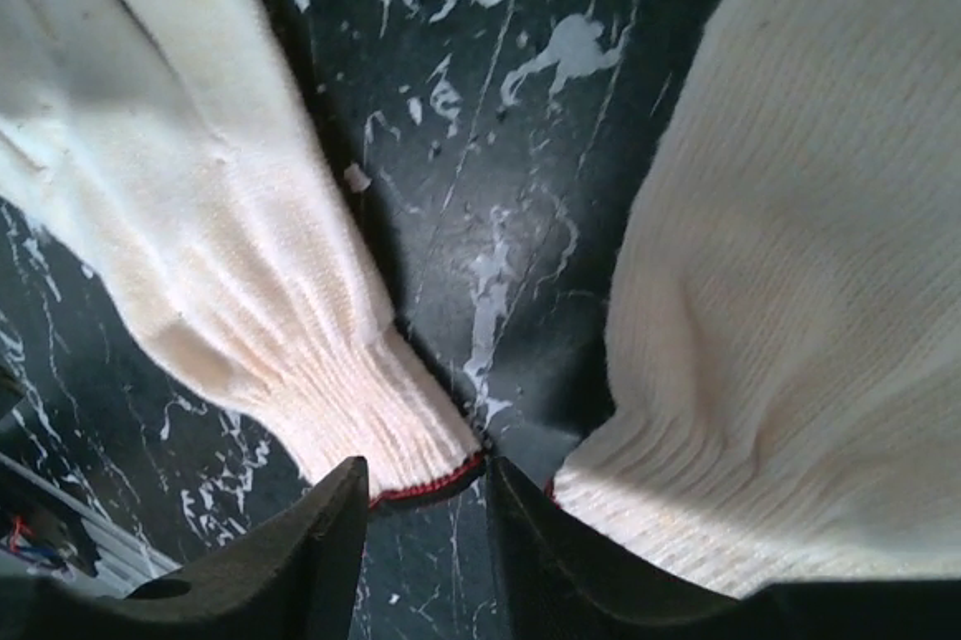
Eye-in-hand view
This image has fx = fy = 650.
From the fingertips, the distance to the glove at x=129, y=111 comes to 12 cm.
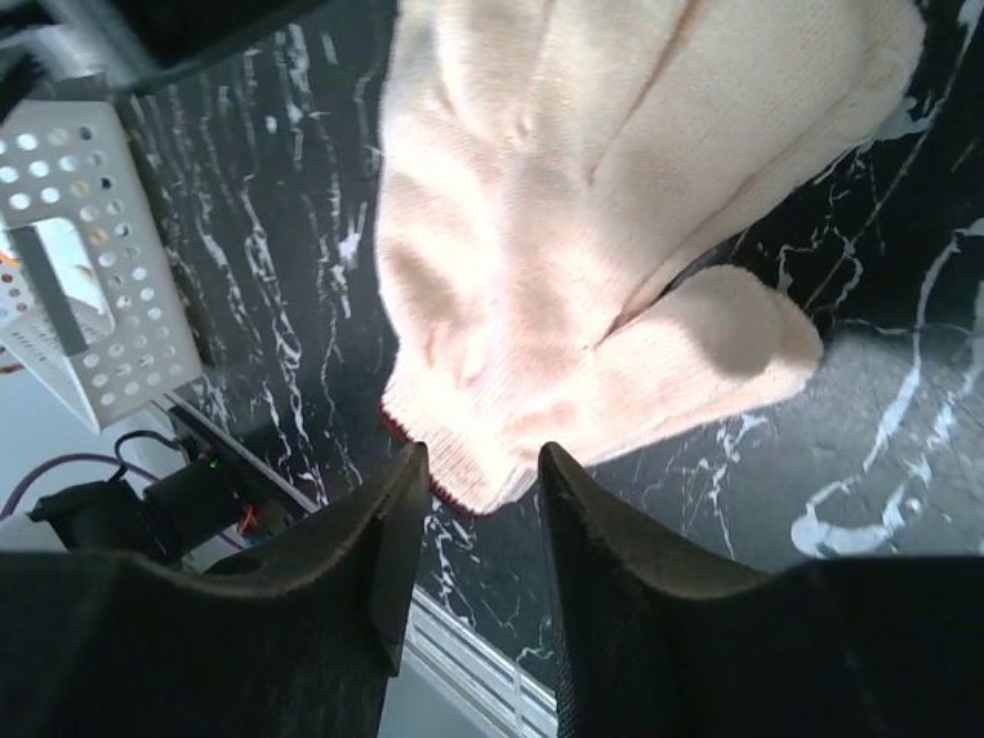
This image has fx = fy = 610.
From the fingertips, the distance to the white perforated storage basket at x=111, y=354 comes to 35 cm.
